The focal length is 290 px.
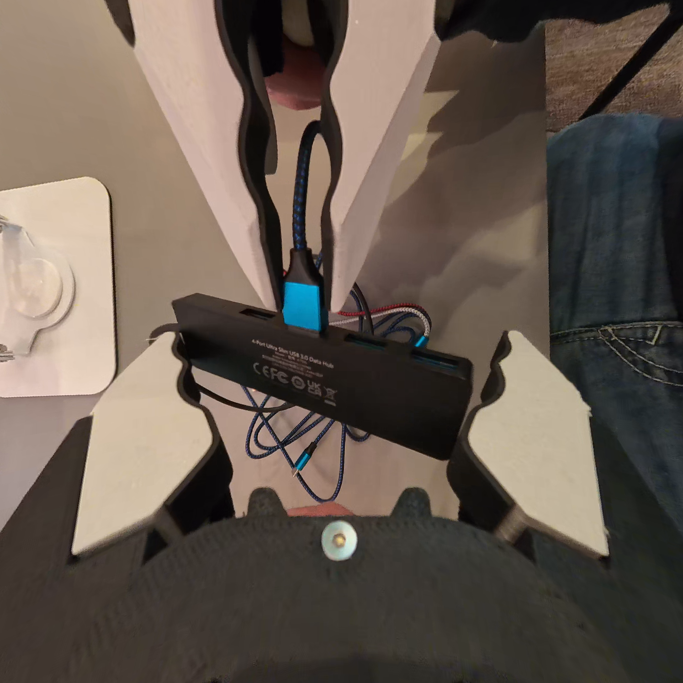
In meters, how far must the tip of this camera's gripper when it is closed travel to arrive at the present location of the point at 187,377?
0.07

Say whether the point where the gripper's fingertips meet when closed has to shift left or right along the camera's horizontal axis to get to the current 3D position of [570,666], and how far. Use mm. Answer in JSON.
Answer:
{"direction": "right", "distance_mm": 29}

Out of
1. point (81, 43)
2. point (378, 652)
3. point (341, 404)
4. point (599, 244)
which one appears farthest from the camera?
point (81, 43)

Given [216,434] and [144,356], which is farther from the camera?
[144,356]

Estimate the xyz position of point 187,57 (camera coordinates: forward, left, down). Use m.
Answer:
(0.060, 0.032, -0.060)

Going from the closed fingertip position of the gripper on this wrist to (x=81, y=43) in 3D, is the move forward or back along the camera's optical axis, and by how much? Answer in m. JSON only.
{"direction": "forward", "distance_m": 0.164}

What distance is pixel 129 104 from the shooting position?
29.6 cm

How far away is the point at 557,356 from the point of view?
26.8 cm

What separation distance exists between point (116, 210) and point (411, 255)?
30.4 centimetres

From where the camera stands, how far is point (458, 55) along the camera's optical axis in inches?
9.68

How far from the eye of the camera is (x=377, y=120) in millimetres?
64

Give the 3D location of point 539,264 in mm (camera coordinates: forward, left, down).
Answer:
(234, -161, -63)

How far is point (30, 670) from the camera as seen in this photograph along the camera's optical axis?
40 mm

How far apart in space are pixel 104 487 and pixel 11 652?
2.4cm

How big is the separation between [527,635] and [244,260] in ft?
0.30

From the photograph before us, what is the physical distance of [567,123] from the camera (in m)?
0.86

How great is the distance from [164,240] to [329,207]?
11.45 inches

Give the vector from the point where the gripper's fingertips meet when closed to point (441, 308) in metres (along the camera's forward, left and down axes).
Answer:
(0.103, -0.086, -0.018)

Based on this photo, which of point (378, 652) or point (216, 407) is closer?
point (378, 652)

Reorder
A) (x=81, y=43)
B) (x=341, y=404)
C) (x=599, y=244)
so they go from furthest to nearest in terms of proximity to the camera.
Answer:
1. (x=81, y=43)
2. (x=599, y=244)
3. (x=341, y=404)

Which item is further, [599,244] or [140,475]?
[599,244]

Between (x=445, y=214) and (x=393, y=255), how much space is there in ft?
0.18

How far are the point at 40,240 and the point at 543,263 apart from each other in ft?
1.62

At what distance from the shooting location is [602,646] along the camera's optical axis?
0.131 feet

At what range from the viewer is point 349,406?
90mm

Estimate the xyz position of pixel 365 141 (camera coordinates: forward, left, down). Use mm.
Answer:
(64, -5, -45)

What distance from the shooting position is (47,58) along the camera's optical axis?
31.3cm
